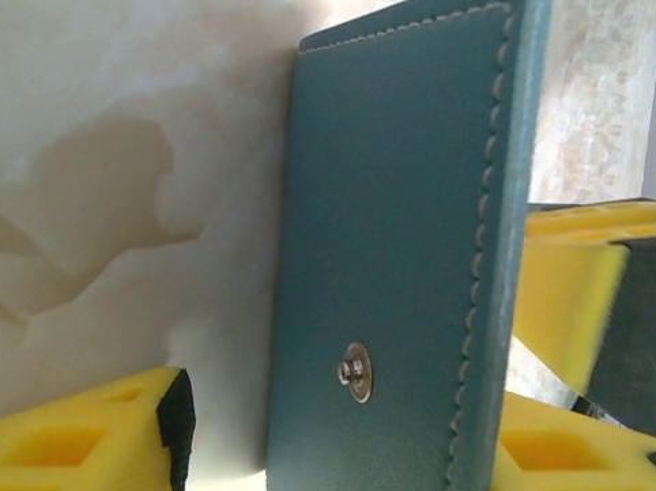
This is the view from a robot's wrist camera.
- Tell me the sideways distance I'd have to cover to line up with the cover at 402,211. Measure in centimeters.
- right: 1.5 cm
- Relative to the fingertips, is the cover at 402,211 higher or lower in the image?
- higher
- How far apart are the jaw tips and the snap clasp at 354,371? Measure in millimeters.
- approx. 10 mm
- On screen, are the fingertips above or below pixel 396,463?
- above
